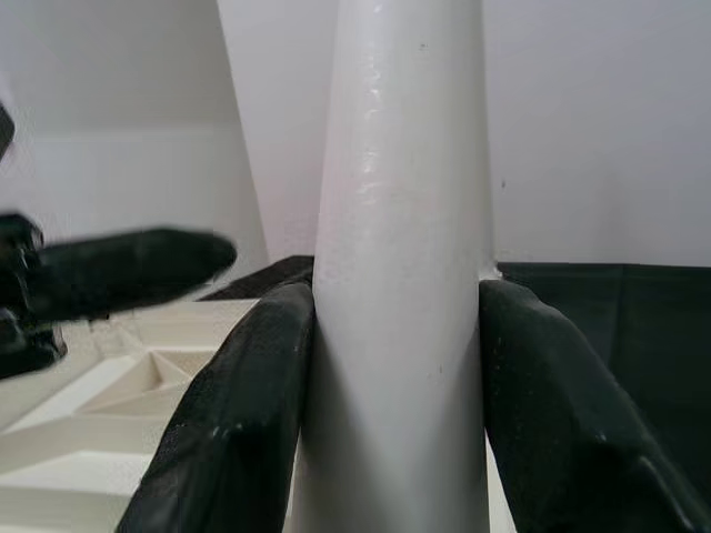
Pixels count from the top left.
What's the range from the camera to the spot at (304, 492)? approx. 7.9 centimetres
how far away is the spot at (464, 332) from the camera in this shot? approx. 7.9 centimetres
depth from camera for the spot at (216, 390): approx. 6.1 centimetres
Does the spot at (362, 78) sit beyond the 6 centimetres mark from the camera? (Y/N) Y
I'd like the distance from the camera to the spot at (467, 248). approx. 8.2 centimetres
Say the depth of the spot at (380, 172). approx. 8.2 centimetres
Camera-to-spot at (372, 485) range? approx. 7.2 centimetres
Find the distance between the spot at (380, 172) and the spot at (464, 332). approx. 3.2 centimetres
